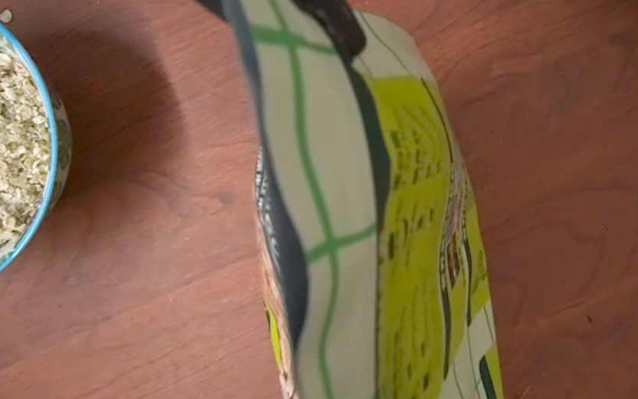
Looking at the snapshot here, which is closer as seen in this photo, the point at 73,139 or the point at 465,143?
the point at 465,143

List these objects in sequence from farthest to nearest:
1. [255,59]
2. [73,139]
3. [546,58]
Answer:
[73,139], [546,58], [255,59]

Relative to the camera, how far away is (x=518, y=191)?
0.258m

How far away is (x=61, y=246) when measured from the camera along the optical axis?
0.995ft

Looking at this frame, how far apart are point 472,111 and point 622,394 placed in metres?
0.159

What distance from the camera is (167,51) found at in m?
0.285

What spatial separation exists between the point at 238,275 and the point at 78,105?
0.118 m

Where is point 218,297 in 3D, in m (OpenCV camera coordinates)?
(-0.049, 0.046, 0.291)

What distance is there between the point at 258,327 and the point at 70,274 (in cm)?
10.2

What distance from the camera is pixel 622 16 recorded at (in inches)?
9.46

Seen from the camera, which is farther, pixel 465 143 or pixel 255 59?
pixel 465 143

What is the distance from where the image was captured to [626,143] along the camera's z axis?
9.66 inches

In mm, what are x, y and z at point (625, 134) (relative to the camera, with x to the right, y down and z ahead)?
(160, -31, 245)

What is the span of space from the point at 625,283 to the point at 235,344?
0.207 metres

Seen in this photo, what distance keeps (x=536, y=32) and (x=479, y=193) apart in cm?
8.4

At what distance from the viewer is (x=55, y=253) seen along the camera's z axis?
304 millimetres

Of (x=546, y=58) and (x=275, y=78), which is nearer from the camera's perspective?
(x=275, y=78)

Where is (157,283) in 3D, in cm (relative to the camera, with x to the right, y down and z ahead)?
(-8.1, 3.9, 29.6)

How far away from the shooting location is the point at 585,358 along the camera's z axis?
25.8cm

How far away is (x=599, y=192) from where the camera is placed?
25.0 cm

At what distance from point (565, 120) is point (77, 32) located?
0.849 ft

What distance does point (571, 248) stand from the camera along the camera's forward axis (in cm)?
25.5

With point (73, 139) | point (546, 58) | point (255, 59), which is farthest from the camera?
point (73, 139)
